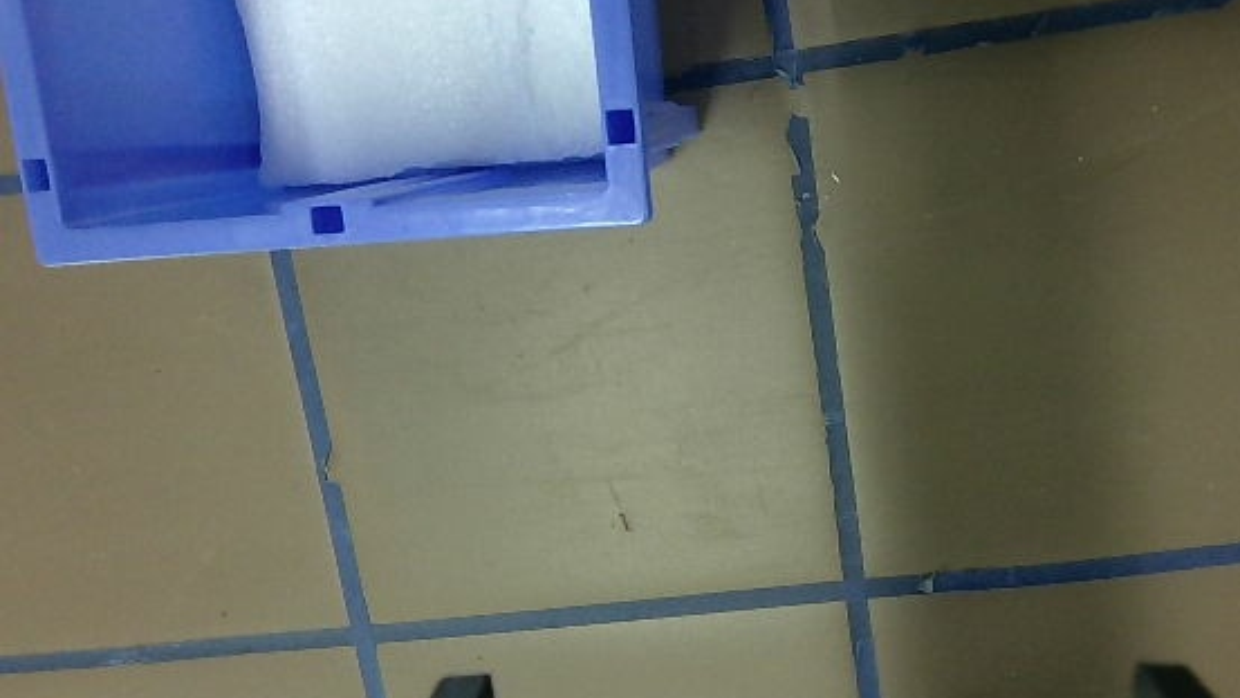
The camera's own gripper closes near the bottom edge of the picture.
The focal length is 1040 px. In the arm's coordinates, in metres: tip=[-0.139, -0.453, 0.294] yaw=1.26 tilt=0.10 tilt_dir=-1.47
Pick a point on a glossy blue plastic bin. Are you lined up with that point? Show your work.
Glossy blue plastic bin: at (122, 37)
Where the gripper would land: (816, 350)
Gap right in the image: about -0.237 m
Gap up in the image: about 0.129 m
Image right, in the arm's axes = (cos(yaw), sin(yaw)) = (cos(1.26), sin(1.26)) = (0.306, 0.952)
Image up, in the arm's axes = (-sin(yaw), cos(yaw)) = (-0.952, 0.306)
Move = gap right * image right + gap up * image up = -0.237 * (0.306, 0.952) + 0.129 * (-0.952, 0.306) = (-0.195, -0.186) m
New position = tip + move = (-0.139, -0.453) + (-0.195, -0.186) = (-0.334, -0.639) m
Distance to move = sqrt((-0.195)^2 + (-0.186)^2) = 0.269 m
Lined up (within 0.02 m)? 0.269 >= 0.02, so no
